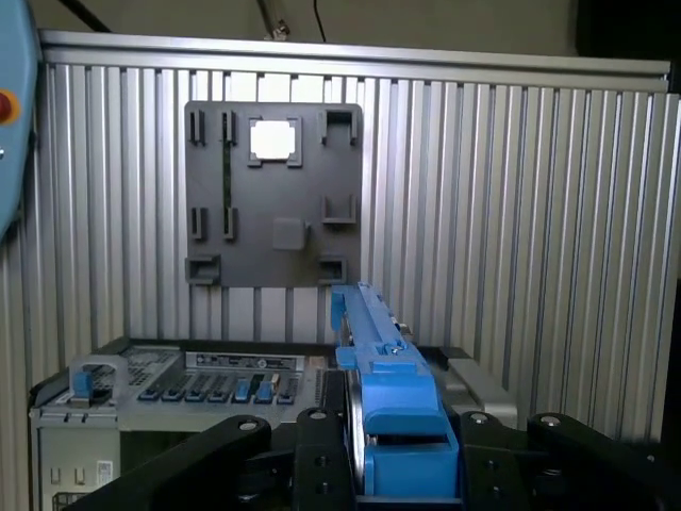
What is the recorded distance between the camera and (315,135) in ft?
1.62

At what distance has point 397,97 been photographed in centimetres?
50.3

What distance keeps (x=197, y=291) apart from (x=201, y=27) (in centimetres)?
109.3

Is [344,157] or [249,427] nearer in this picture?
[249,427]

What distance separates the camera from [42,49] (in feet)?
1.58

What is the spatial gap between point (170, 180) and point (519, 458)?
1.590 feet

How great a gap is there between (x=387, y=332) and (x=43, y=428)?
0.35 metres

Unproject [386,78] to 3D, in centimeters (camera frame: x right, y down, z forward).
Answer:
(5.6, -21.9, 50.1)

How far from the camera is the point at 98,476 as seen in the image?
35.7 centimetres

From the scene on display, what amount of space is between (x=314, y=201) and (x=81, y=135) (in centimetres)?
28.5

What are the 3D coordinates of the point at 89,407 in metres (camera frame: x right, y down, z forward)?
(-0.211, 0.123, 0.353)

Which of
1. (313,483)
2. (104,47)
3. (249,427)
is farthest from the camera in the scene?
(104,47)

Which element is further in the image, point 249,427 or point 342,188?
point 342,188

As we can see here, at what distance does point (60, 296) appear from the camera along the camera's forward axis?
0.50 meters

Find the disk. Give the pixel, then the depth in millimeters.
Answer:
(382,384), 111 millimeters

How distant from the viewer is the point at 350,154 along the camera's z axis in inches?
19.61

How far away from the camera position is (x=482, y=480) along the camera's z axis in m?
0.08

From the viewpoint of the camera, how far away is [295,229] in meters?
0.37
